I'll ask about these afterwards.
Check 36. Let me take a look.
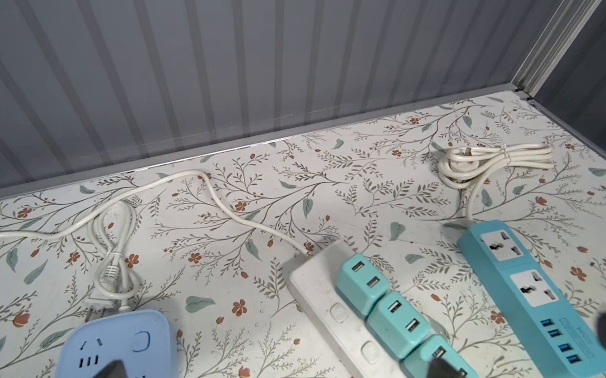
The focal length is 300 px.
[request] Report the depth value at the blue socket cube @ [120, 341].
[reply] 0.255 m
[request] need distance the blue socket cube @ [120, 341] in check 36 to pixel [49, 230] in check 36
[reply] 0.200 m
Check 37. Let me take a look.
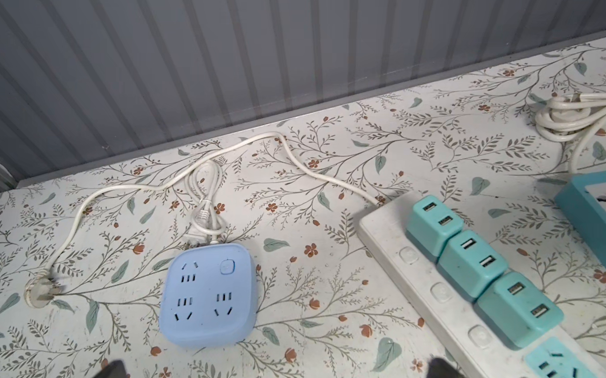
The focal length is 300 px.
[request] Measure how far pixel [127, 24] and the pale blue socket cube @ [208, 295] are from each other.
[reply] 0.361 m
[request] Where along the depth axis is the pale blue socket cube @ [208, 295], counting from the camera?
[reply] 0.298 m
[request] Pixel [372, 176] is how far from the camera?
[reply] 0.414 m
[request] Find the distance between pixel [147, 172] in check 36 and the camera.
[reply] 0.428 m
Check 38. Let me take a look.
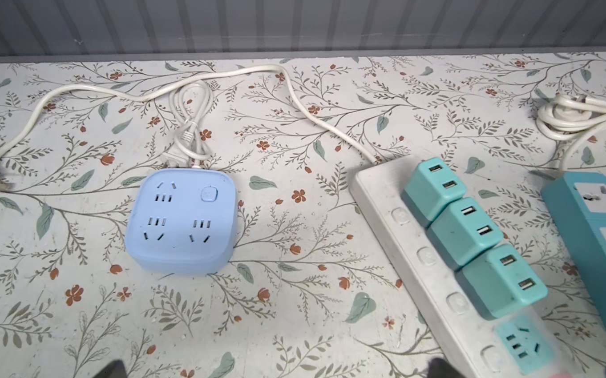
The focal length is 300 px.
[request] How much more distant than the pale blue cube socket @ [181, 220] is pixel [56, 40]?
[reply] 0.175 m
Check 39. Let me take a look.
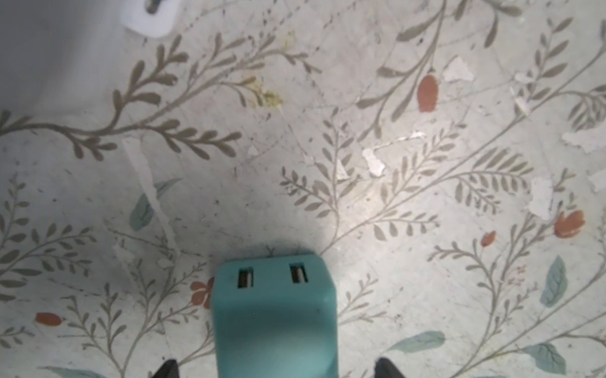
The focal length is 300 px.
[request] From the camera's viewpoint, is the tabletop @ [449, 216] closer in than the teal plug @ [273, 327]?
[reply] no
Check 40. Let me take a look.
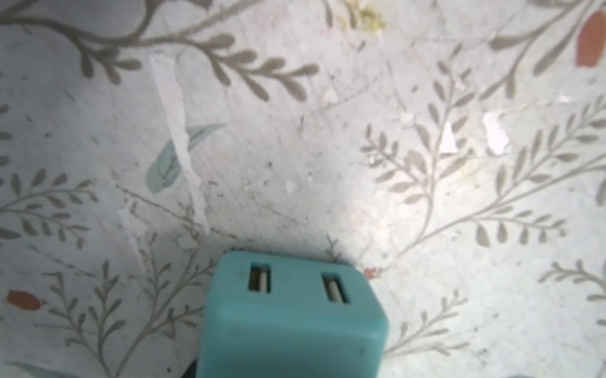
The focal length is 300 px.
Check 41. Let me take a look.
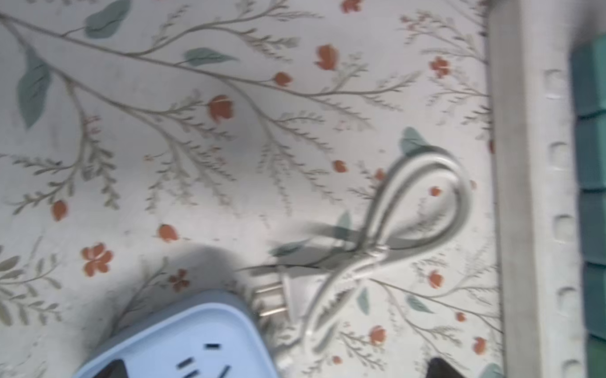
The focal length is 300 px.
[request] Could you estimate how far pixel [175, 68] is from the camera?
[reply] 0.172 m
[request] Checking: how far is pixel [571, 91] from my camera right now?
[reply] 0.207 m
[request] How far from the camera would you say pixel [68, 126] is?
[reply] 0.154 m
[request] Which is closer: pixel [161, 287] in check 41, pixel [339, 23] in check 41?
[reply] pixel [161, 287] in check 41
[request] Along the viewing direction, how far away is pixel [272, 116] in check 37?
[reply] 0.554 m
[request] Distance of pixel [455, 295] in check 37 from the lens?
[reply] 0.278 m
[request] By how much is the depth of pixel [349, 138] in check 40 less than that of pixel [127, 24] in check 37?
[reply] 0.326 m
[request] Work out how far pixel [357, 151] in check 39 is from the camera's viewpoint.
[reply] 0.106 m
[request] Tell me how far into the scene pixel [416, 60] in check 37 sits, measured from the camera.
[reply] 0.544 m
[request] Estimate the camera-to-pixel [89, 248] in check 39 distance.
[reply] 0.100 m
